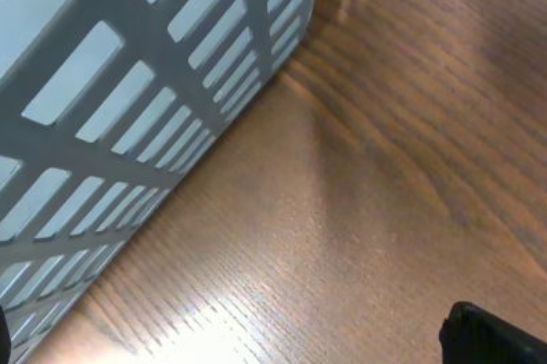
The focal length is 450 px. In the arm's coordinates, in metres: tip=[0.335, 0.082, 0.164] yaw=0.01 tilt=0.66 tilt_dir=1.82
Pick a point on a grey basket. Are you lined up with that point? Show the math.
Grey basket: pixel (15, 82)
Where the gripper would land if lowered vertically: (271, 282)
Gap right in the image ≈ -0.033 m
Gap up in the image ≈ 0.046 m
Image right, in the arm's axes = (cos(yaw), sin(yaw)) = (cos(0.01), sin(0.01)) = (1.000, 0.010)
Image up, in the arm's axes = (-sin(yaw), cos(yaw)) = (-0.010, 1.000)
Move = gap right × image right + gap up × image up = -0.033 × (1.000, 0.010) + 0.046 × (-0.010, 1.000) = (-0.033, 0.046) m
Goal = tip + move = (0.335, 0.082) + (-0.033, 0.046) = (0.302, 0.128) m
Length of the move = √((-0.033)² + 0.046²) = 0.057 m
Lined up (within 0.02 m)? 0.057 ≥ 0.02, so no
